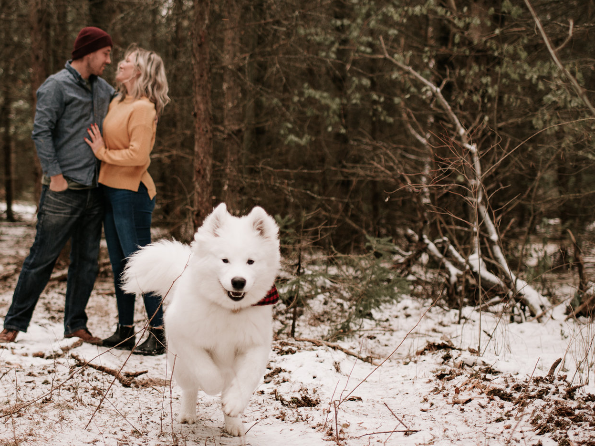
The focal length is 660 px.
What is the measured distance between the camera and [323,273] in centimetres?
662

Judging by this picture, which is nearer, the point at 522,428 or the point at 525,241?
the point at 522,428

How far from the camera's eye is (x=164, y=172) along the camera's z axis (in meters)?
11.3

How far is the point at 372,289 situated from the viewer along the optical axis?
636 cm

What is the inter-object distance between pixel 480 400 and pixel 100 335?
142 inches

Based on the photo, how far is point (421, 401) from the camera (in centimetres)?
449

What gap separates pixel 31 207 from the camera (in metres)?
32.0

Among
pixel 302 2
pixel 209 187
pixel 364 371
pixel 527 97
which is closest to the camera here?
pixel 364 371

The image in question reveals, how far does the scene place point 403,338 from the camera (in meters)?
5.26

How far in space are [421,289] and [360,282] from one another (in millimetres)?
2244

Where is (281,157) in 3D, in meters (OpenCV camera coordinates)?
(-0.29, -1.13, 11.29)

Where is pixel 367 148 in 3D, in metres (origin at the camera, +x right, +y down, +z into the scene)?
(0.90, -0.98, 8.80)

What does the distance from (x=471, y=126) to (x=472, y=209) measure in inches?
32.9

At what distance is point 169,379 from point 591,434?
287 cm

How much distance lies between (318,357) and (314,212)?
1.96 meters

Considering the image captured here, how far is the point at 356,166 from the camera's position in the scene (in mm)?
7292

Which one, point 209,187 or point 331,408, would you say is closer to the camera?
point 331,408

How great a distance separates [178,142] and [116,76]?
4134 millimetres

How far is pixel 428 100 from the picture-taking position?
27.3 ft

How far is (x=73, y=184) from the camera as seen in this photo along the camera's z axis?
5612mm

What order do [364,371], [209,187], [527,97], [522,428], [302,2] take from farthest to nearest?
[302,2] → [527,97] → [209,187] → [364,371] → [522,428]

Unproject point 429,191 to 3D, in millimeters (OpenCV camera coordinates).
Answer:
(1453, -359, 7563)

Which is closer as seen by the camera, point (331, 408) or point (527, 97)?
point (331, 408)
